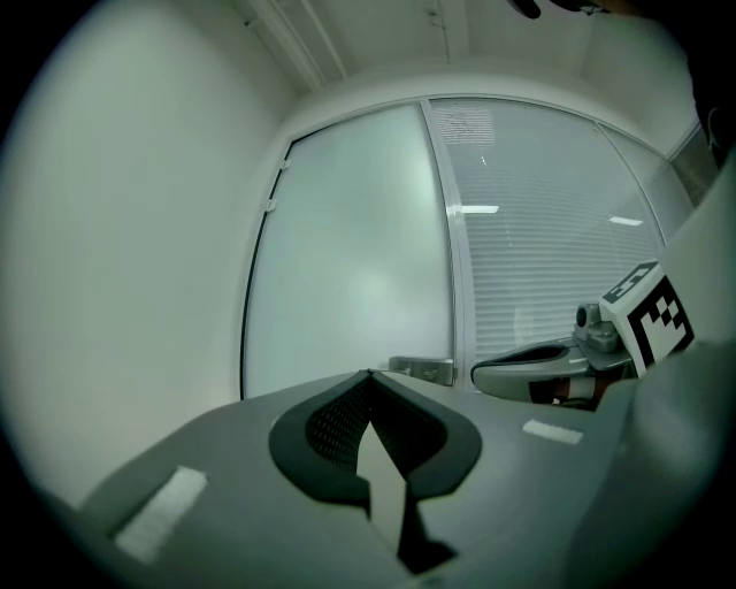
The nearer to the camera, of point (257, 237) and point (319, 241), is point (319, 241).
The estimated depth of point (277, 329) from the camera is 62.4cm.
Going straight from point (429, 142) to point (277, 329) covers 96.9cm.
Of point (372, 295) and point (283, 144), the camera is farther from point (283, 144).
